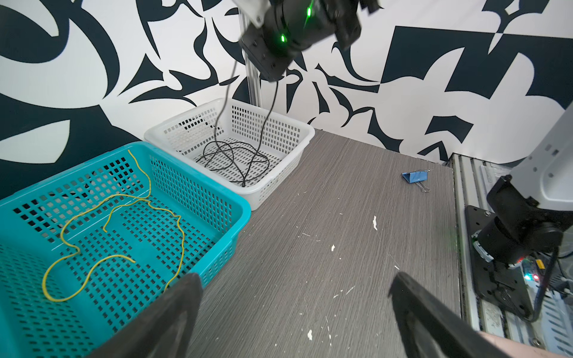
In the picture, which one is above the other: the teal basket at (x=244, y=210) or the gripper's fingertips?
the teal basket at (x=244, y=210)
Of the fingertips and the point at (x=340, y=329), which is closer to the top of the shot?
the fingertips
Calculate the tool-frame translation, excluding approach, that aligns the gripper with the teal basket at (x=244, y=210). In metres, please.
left: 0.08 m and down: 0.11 m
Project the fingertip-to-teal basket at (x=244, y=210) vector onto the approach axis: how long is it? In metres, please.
0.20 m
